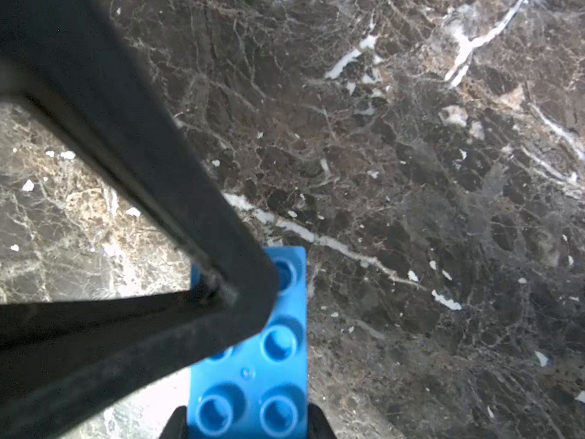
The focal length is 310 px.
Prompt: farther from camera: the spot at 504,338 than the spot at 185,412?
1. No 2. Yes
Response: 2.

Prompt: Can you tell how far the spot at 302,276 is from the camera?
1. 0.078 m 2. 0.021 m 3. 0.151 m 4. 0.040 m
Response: 1.

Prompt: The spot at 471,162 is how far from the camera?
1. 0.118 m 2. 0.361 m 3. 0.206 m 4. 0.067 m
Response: 3.

